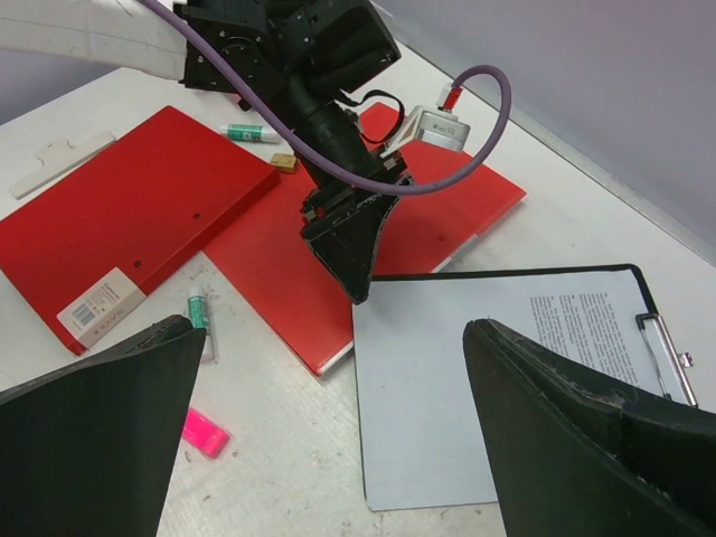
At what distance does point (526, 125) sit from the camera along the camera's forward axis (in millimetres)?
647

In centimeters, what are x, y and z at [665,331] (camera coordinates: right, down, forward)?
(30.2, 6.2, 48.6)

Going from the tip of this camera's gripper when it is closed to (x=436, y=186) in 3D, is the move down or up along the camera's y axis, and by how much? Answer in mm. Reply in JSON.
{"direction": "up", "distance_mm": 85}

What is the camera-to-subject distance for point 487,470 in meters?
0.430

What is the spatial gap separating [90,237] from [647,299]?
61.9 cm

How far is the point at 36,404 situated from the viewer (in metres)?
0.076

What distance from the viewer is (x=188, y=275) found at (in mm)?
548

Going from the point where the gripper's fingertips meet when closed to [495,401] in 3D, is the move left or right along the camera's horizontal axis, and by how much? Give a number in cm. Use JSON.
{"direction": "right", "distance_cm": 4.3}

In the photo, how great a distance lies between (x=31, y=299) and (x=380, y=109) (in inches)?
19.10

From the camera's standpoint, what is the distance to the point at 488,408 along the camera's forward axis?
5.08 inches

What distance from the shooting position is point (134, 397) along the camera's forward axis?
10.0cm

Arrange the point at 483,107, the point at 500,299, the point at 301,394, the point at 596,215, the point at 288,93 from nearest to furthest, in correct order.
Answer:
the point at 288,93, the point at 301,394, the point at 500,299, the point at 596,215, the point at 483,107

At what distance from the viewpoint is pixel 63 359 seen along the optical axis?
50.0 centimetres

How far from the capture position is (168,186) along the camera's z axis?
0.595 metres

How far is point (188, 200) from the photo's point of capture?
0.579 metres

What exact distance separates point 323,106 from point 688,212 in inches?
17.12

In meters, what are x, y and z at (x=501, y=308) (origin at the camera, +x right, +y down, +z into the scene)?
(0.148, 0.041, 0.508)

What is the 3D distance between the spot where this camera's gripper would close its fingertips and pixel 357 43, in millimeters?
286

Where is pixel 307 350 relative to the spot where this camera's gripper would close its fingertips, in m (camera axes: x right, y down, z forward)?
(-0.042, 0.063, 0.329)

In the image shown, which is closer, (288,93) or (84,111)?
(288,93)

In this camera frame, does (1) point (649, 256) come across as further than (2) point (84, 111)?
No

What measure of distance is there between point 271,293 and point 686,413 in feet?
1.533

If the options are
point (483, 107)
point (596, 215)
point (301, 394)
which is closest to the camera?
point (301, 394)

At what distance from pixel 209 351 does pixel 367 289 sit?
0.603ft

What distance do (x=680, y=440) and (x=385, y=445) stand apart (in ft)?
1.334

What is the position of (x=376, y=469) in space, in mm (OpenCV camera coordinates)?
(16, 178, 431)
